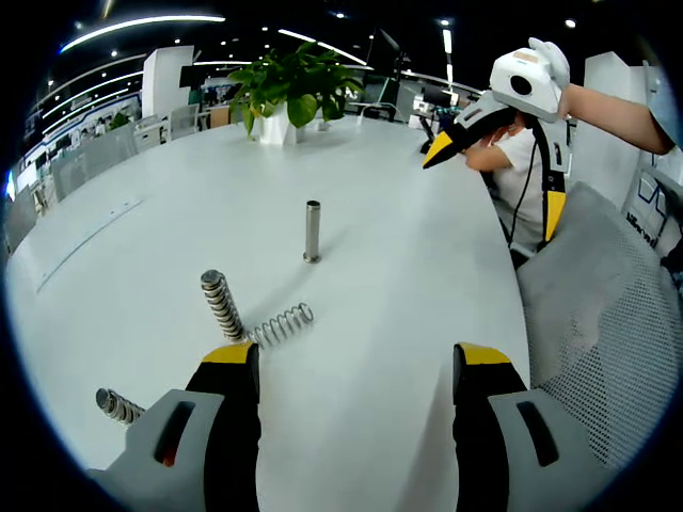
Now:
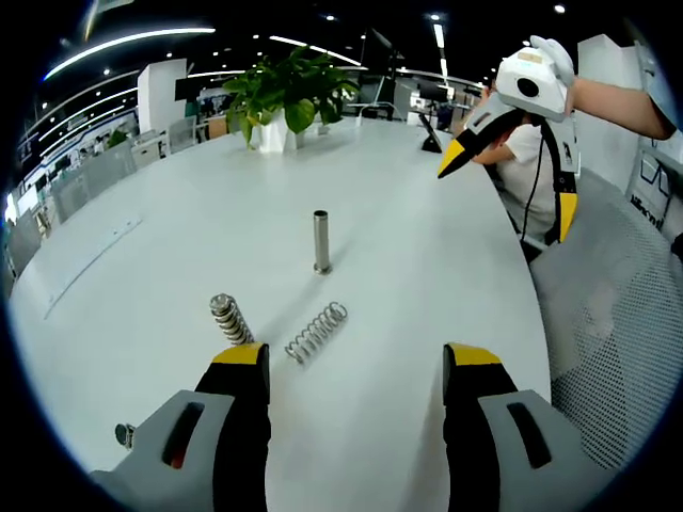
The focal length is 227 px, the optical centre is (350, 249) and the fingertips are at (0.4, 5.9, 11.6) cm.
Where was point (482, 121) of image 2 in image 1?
[473, 116]
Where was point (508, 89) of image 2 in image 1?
[501, 86]
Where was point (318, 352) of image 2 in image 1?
[305, 341]
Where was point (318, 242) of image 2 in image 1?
[309, 231]
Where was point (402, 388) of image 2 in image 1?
[395, 387]
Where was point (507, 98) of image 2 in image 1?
[500, 96]
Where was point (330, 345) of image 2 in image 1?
[316, 336]
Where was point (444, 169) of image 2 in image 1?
[430, 159]
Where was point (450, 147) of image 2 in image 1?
[438, 139]
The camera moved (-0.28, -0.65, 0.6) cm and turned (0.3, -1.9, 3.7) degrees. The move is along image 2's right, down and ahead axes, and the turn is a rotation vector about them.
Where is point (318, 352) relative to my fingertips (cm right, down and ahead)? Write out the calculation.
Same point in image 1: (305, 341)
Lens distortion: too large to triangulate
Depth: about 14.1 cm
Right of the camera: about -2.1 cm
Down from the camera: about 7.0 cm
From the fingertips = (right, down, depth) - fingertips = (-2.1, 7.0, 14.1) - (0.4, 5.9, 11.6) = (-2.5, 1.1, 2.5) cm
Between the fingers? no
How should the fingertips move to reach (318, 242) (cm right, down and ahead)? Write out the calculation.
Same point in image 1: (309, 231)
Lens distortion: small
Corrected for the turn = (309, 231) rotated by (-0.3, 1.9, -3.7) degrees = (316, 235)
Shift in y = 235 - 242 = -7 px, too small to triangulate
Depth: about 18.4 cm
Right of the camera = (x - centre x) * depth / focal length = (318 - 350) * 18.4 / 227 = -2.6 cm
Down from the camera = (y - centre y) * depth / focal length = (242 - 249) * 18.4 / 227 = -0.6 cm
From the fingertips = (right, down, depth) - fingertips = (-2.6, -0.6, 18.4) - (0.4, 5.9, 11.6) = (-3.0, -6.5, 6.8) cm
Between the fingers? no
